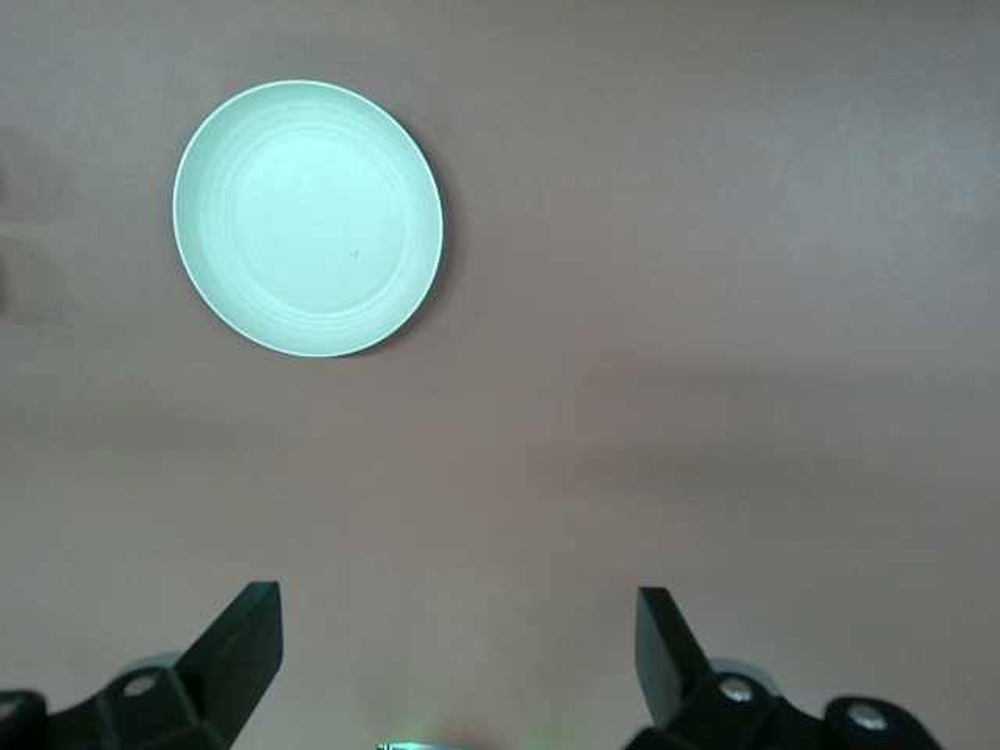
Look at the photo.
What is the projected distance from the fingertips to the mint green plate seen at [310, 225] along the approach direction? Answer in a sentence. Along the tool axis, the mint green plate sits beyond the tool tip by 0.384m.
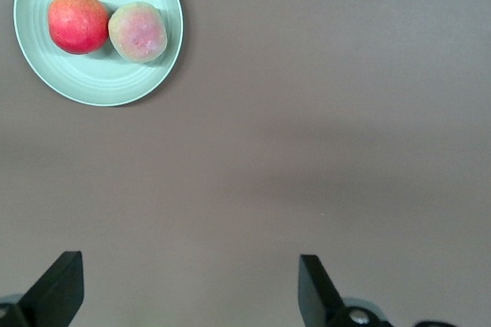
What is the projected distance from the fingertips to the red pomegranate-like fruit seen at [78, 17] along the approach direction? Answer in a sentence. Along the tool axis, the red pomegranate-like fruit seen at [78, 17] sits beyond the tool tip by 0.317m.
